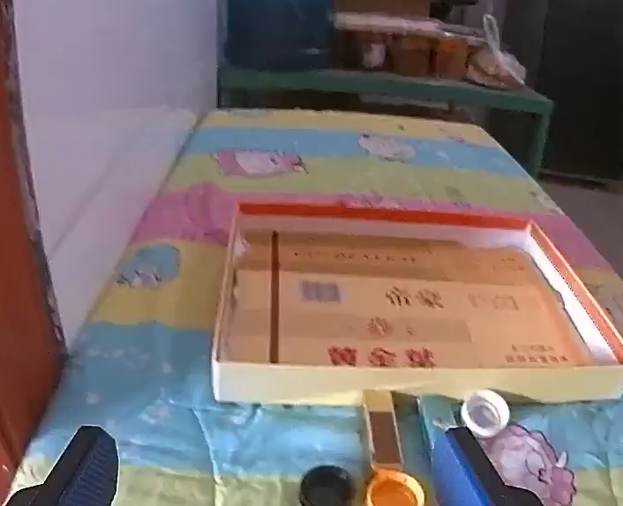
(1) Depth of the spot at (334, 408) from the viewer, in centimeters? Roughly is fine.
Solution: 34 cm
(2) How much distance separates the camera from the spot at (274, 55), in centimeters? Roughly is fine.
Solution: 121 cm
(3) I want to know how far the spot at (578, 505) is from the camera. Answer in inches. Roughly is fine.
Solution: 11 in
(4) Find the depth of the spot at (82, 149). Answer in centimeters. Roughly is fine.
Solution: 37 cm
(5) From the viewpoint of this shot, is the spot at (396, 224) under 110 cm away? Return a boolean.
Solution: True
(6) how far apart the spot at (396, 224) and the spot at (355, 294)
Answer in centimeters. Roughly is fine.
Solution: 12 cm
